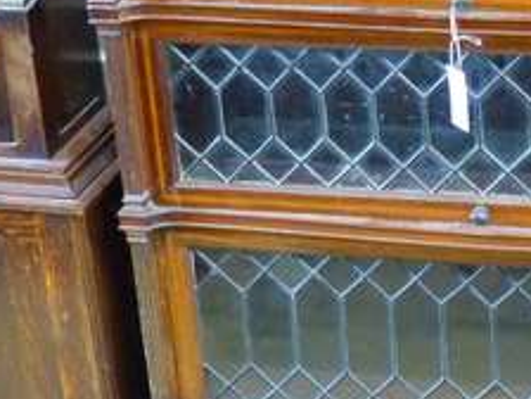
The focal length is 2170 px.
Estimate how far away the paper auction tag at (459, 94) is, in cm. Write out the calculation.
Opposite edges: (456, 64), (461, 132)
Physical span ≈ 8.9 cm
Apparent span = sqrt((461 - 456)^2 + (132 - 64)^2) = 68 px
Depth = focal length * physical span / apparent span = 2170 * 8.9 / 68 = 284.0 cm
